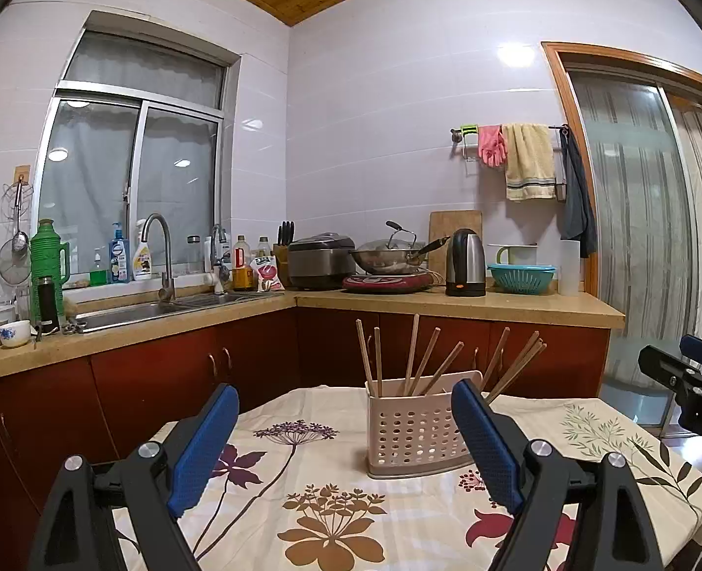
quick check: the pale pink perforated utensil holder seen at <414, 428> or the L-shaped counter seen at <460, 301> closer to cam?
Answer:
The pale pink perforated utensil holder is closer to the camera.
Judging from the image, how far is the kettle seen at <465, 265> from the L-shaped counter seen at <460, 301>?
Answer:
approx 137 mm
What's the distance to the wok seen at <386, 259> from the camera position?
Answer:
About 1164 mm.
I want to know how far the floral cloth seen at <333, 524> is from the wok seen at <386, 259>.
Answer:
They're about 971 mm apart.
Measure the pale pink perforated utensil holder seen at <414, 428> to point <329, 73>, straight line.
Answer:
Close to 2039 mm.
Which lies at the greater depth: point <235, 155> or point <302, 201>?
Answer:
Point <302, 201> is further away.
